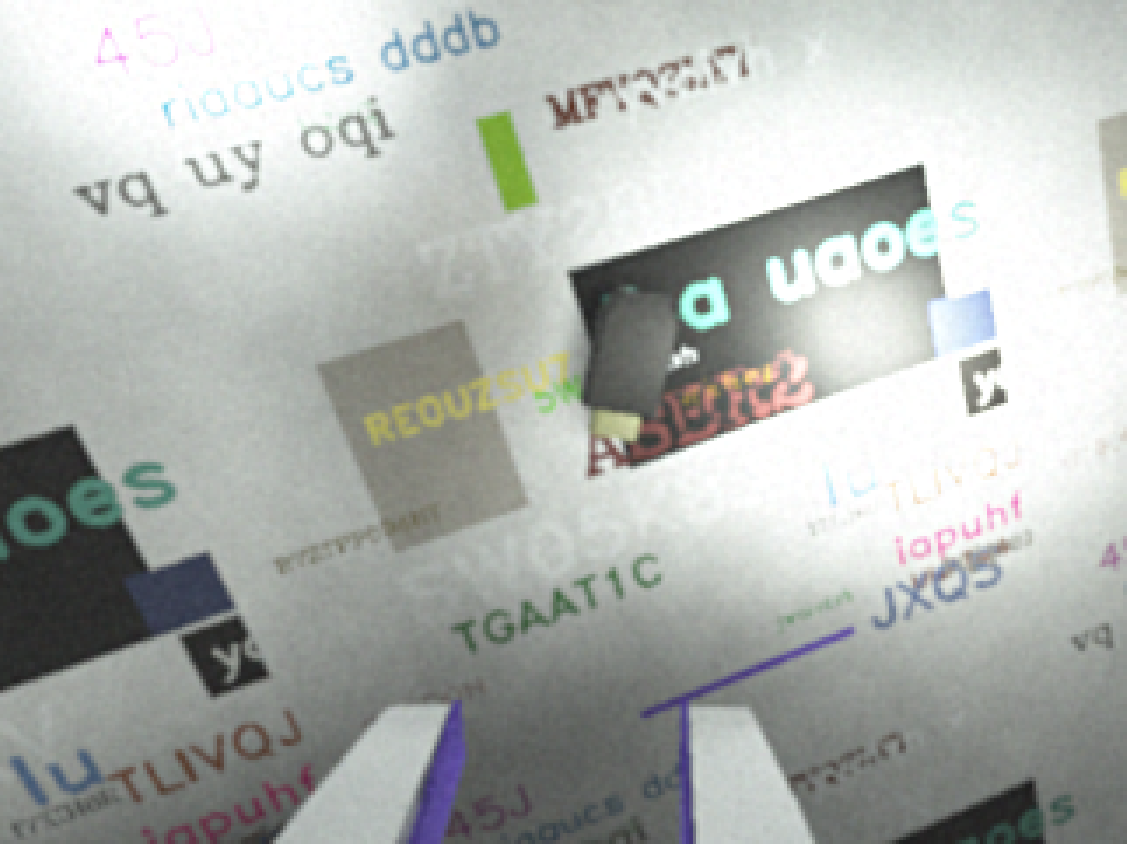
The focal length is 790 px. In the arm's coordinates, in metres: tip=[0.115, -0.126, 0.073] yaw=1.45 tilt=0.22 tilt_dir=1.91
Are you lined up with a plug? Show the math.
Plug: pixel (628, 362)
Going straight down, the gripper lands at: (534, 430)
Offset right in the image ≈ 0.023 m
Offset up in the image ≈ 0.019 m
Image right, in the arm's axes = (cos(yaw), sin(yaw)) = (cos(1.45), sin(1.45)) = (0.121, 0.993)
Image up, in the arm's axes = (-sin(yaw), cos(yaw)) = (-0.993, 0.121)
Move = offset right * image right + offset up * image up = 0.023 * (0.121, 0.993) + 0.019 * (-0.993, 0.121) = (-0.016, 0.025) m
New position = tip + move = (0.115, -0.126) + (-0.016, 0.025) = (0.099, -0.101) m
Length of the move = sqrt((-0.016)^2 + 0.025^2) = 0.030 m
Lined up (within 0.02 m)? 0.030 >= 0.02, so no
